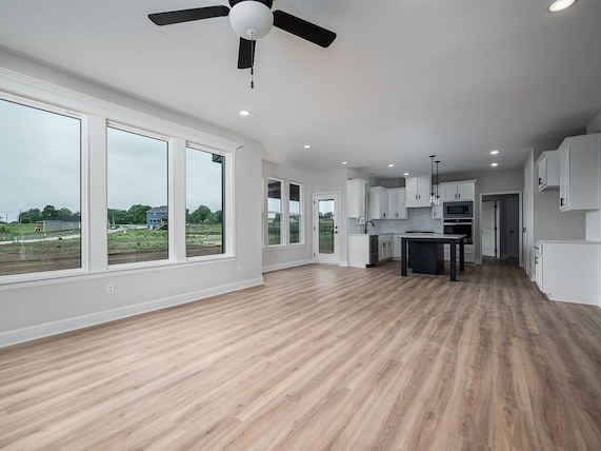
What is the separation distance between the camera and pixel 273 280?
5982mm

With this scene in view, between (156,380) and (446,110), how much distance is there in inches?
179

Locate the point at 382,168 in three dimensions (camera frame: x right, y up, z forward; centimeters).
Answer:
(230, 161, 826)

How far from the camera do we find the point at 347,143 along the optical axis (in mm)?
5782

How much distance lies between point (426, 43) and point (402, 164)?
5487 mm

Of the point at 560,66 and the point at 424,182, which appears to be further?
the point at 424,182

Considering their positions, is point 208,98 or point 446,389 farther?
point 208,98

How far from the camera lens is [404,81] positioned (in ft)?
10.7

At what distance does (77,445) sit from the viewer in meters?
1.48

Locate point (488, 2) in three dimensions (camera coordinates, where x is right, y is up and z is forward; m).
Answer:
(1.33, 1.58, 2.10)

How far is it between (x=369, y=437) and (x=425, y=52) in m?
3.04

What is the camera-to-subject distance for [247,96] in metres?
3.62

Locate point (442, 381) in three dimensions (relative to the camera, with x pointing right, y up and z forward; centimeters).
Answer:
(102, -112, 212)

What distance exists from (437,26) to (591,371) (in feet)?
9.60

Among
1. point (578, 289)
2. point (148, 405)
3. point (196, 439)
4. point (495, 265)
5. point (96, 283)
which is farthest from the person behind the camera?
point (495, 265)

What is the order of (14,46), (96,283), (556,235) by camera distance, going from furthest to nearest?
1. (556,235)
2. (96,283)
3. (14,46)

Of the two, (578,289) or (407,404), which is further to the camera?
(578,289)

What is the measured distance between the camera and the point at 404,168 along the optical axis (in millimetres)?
8233

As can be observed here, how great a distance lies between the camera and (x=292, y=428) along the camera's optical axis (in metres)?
1.62

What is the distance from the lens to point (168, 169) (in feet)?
13.8

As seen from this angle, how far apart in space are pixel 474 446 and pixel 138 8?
3.47m

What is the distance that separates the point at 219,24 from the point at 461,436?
10.5 ft

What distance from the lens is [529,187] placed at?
21.5 ft
